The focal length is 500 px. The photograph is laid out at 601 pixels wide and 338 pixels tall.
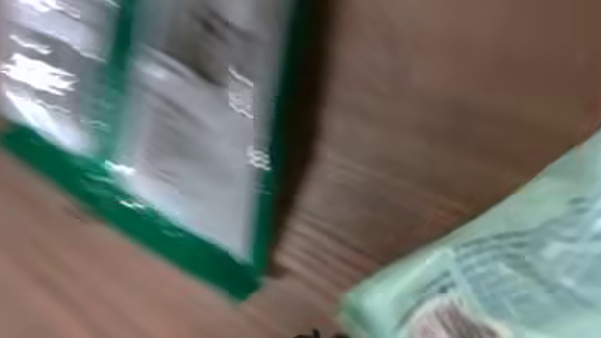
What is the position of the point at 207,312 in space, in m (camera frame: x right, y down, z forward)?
(-0.038, 0.060, 0.209)

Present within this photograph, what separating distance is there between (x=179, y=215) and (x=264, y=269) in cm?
3.6

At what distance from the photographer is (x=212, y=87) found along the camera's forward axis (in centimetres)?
14.9

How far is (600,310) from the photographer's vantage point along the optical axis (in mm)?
110

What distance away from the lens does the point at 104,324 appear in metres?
0.264

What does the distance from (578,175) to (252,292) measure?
11.3 centimetres

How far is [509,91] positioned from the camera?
115mm

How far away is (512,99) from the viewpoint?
0.115 m

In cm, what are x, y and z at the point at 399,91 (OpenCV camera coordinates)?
(2.6, -2.0, 13.1)

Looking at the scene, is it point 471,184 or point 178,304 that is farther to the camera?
point 178,304

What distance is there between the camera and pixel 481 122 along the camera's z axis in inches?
4.77

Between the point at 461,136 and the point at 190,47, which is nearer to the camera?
the point at 461,136

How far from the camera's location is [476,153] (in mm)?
124

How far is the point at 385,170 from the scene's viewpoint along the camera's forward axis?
5.54 inches

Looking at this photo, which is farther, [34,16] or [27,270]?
[27,270]

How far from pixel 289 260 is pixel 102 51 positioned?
9.7 centimetres

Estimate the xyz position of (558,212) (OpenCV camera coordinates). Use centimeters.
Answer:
(5.9, 1.0, 11.1)

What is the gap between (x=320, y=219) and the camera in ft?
0.523

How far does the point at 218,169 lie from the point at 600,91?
107 millimetres

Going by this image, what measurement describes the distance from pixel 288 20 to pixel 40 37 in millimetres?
111

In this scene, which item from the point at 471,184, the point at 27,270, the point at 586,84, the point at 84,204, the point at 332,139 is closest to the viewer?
the point at 586,84

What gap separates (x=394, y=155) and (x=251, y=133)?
1.64 inches

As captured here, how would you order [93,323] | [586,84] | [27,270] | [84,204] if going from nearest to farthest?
1. [586,84]
2. [84,204]
3. [93,323]
4. [27,270]
